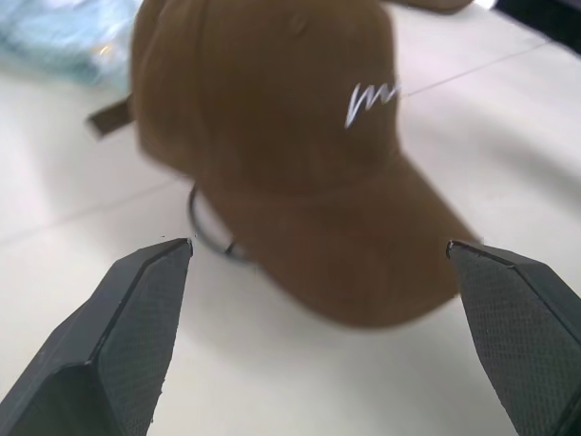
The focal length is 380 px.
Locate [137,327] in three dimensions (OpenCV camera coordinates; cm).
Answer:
(-2.8, 2.0, 6.8)

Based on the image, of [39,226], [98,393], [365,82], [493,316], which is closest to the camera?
[98,393]

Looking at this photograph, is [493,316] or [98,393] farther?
[493,316]

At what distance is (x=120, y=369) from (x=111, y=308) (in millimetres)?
10

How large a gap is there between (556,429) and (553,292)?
0.023 m

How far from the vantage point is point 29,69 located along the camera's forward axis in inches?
15.26

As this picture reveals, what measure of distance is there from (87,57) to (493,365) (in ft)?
1.373

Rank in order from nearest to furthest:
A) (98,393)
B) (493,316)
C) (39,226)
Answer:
(98,393) < (493,316) < (39,226)

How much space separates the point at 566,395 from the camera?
2.38 inches

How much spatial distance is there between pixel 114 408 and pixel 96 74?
39.3 cm

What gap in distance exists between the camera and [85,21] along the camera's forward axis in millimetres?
380

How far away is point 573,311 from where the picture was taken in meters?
0.065

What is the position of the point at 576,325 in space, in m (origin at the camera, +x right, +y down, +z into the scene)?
(0.048, 0.018, 0.062)

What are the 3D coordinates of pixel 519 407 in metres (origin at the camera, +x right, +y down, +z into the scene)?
(0.045, 0.037, 0.072)

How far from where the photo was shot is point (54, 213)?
0.948 ft

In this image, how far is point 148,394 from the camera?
0.072 meters

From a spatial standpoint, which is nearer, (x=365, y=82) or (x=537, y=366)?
(x=537, y=366)

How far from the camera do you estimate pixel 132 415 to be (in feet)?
0.216

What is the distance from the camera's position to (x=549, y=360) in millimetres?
64

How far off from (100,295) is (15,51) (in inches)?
16.87

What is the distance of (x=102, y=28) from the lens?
379 millimetres

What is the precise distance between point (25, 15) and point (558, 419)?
0.502m

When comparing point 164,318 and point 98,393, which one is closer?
point 98,393
